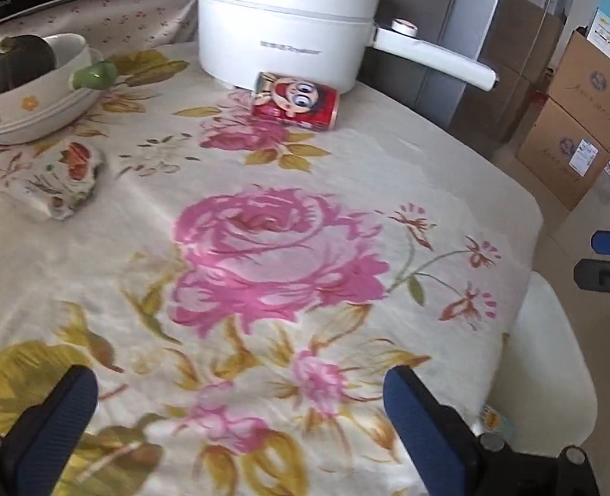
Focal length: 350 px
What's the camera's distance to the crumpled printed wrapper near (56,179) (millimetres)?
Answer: 245 millimetres.
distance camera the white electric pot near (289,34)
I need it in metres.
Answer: 0.321 metres.
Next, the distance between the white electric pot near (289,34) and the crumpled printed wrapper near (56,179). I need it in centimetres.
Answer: 27.1 centimetres.
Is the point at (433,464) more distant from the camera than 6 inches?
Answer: No.
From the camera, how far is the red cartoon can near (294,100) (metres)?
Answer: 0.331 metres.
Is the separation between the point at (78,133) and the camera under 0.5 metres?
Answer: Yes.
